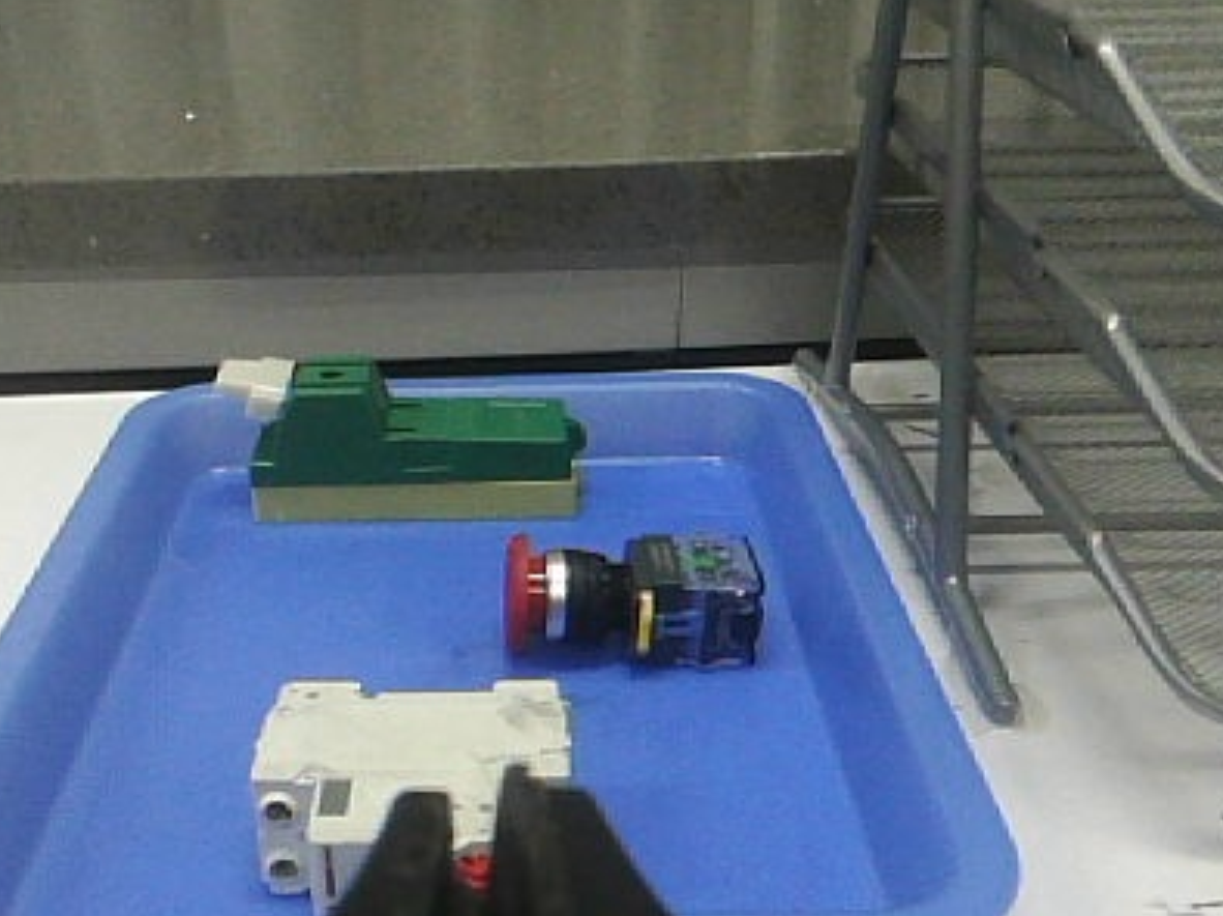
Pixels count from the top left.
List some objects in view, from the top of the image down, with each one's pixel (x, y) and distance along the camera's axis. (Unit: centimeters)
white plastic block: [262, 383], 54.8 cm
green plastic block: [342, 445], 54.7 cm
white plastic block: [330, 762], 36.7 cm

